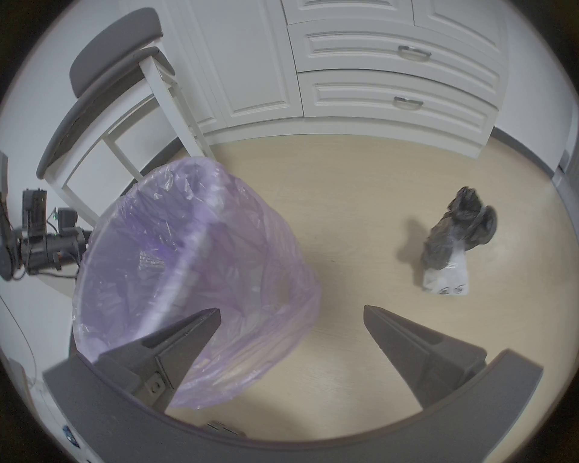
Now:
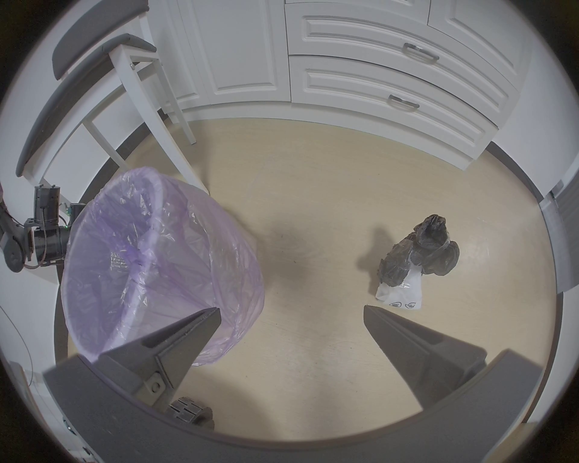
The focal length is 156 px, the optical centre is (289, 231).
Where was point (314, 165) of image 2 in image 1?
[336, 170]
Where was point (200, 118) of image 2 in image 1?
[219, 141]
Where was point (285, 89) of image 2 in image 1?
[297, 105]
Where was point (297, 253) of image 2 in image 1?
[333, 252]
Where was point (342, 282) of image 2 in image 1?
[385, 276]
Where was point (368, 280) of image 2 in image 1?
[411, 271]
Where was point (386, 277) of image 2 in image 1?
[432, 259]
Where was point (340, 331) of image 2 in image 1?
hidden
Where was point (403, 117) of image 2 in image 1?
[411, 116]
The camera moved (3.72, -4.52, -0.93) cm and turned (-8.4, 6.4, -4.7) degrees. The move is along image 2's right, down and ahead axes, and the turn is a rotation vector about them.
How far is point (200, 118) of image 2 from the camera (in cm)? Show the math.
Same point in image 1: (219, 141)
Lens distortion: too large to triangulate
Estimated depth: about 65.4 cm
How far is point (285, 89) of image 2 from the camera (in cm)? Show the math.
Same point in image 1: (297, 105)
Lens distortion: too large to triangulate
Estimated depth: about 45.5 cm
